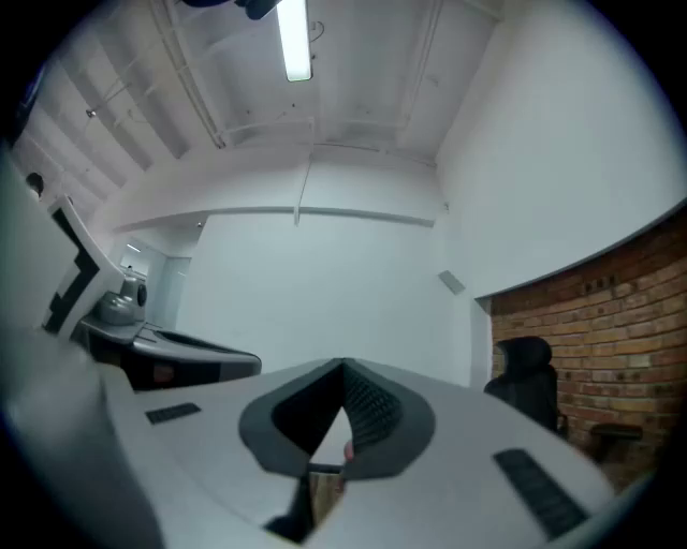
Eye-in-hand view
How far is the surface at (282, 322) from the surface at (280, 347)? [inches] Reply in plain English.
distance from the surface at (282, 322) to the surface at (280, 347) is roughly 7.0 in
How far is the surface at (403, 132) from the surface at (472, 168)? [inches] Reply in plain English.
distance from the surface at (403, 132) to the surface at (472, 168) is roughly 35.3 in
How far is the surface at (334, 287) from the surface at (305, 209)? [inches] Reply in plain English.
distance from the surface at (334, 287) to the surface at (305, 209) is roughly 28.2 in
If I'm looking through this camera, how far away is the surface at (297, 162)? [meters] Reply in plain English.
The z-distance from the camera to the surface at (297, 162) is 1.434 m.
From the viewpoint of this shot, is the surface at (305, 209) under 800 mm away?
nope
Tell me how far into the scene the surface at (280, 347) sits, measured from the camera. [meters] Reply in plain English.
Seen from the camera, the surface at (280, 347) lies at a depth of 1.010 m.
